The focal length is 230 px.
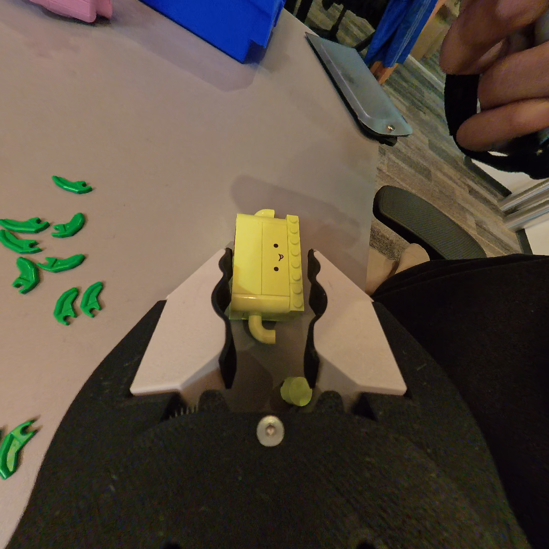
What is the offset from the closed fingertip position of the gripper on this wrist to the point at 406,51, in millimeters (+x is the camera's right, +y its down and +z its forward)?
(858, -1434, 1344)

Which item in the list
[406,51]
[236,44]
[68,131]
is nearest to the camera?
[68,131]

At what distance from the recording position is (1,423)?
0.317 feet

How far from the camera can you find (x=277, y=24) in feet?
1.109

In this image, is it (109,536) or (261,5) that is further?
(261,5)

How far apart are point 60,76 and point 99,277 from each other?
0.158 m

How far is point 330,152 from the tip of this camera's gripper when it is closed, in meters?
0.187

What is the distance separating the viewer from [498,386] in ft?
0.440

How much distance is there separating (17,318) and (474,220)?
2.655m

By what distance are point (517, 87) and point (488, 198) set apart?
306.8 cm

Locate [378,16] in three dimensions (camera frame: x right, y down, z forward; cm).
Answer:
(63.7, -158.4, 141.6)

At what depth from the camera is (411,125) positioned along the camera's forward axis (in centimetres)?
217.4

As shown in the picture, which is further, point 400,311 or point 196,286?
point 400,311

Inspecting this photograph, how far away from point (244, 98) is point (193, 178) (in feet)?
0.427

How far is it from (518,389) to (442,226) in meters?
0.295

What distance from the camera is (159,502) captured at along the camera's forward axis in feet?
0.134

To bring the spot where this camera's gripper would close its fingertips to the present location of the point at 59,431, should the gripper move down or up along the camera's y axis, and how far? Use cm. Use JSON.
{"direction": "down", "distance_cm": 5.3}

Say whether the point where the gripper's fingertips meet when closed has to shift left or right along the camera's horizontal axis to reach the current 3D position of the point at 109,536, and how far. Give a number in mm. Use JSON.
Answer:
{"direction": "left", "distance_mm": 27}

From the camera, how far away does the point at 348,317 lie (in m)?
0.085

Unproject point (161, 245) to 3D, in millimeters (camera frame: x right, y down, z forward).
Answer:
(-74, -19, 152)

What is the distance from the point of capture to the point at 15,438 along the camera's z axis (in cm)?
9.5

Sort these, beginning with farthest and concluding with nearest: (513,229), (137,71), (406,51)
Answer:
(513,229) → (406,51) → (137,71)

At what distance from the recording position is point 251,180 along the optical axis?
0.204 m

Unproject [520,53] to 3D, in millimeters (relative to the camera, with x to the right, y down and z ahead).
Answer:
(106, -95, 99)

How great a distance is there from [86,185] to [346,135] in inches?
11.45

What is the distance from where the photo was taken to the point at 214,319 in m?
0.084

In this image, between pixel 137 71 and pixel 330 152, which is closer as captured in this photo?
pixel 137 71
